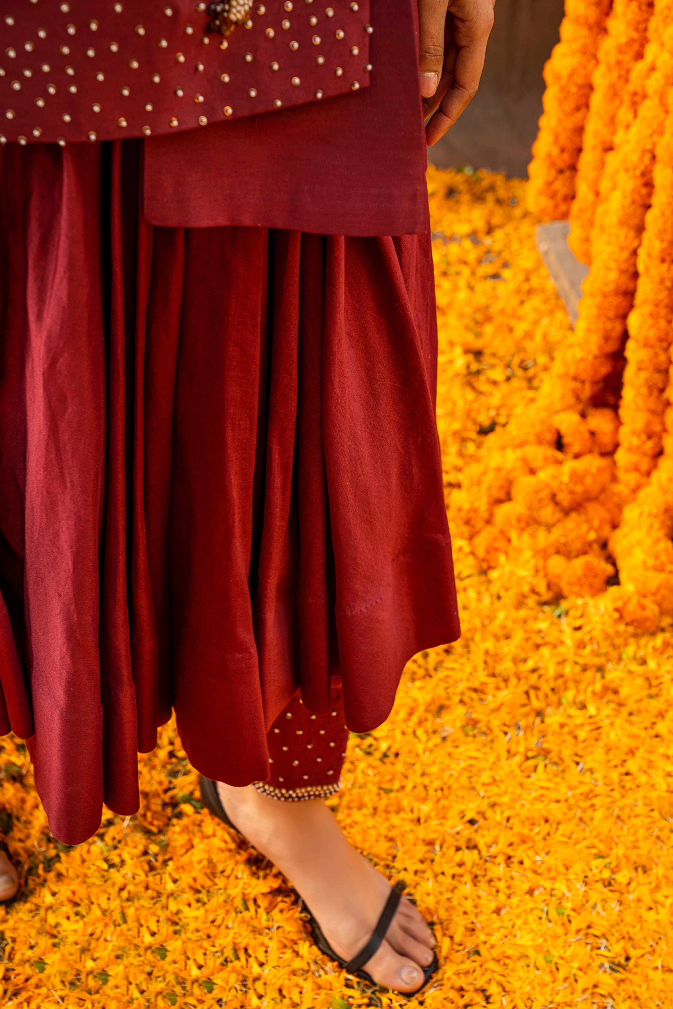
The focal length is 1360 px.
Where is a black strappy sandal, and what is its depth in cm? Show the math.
Location: (313, 924)
Edge pixels: (200, 781), (422, 989)
Size in the image = √((422 - 200)² + (989 - 781)²) = 304 px
Actual size ≈ 22.8 cm
Distance from the camera = focal length · actual size / size in the image = 1360 · 22.8 / 304 = 102.0 cm
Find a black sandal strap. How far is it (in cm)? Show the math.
Location: (376, 932)
Edge pixels: (352, 973), (400, 892)
Size in the image = √((400 - 352)² + (973 - 892)²) = 94 px
Actual size ≈ 7.0 cm
Distance from the camera = focal length · actual size / size in the image = 1360 · 7.0 / 94 = 101.3 cm
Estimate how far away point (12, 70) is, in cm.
69.0
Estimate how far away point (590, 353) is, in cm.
133.1
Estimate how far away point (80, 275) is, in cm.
72.8
